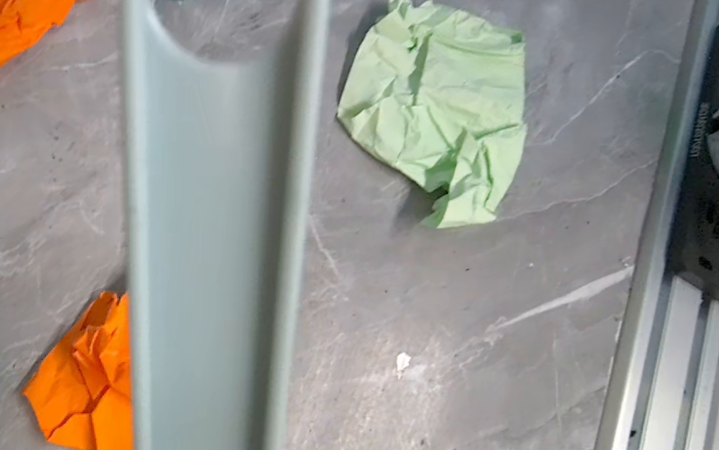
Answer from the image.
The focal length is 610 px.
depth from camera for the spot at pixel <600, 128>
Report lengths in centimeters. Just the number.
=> 45.3
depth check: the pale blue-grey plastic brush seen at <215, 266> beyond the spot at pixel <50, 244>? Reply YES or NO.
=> NO
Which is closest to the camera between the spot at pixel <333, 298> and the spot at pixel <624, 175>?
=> spot at pixel <333, 298>
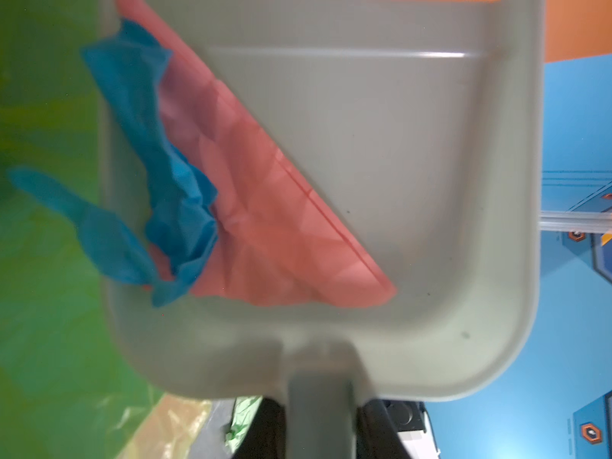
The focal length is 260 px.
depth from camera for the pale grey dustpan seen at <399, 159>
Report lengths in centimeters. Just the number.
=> 8.3
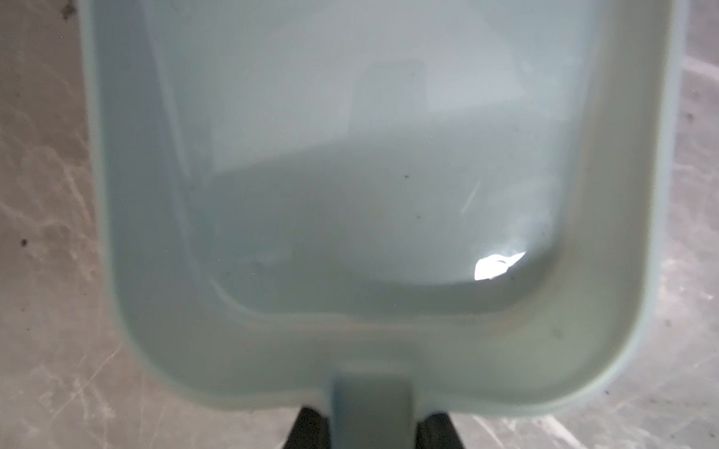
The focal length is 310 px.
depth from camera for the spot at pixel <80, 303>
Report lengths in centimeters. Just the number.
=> 11.8
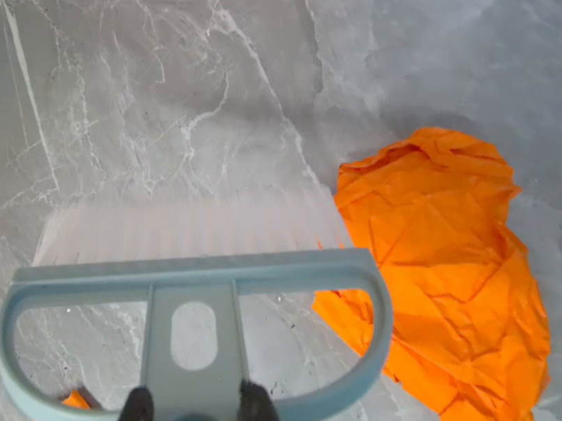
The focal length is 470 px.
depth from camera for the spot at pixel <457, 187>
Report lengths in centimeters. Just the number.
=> 22.2
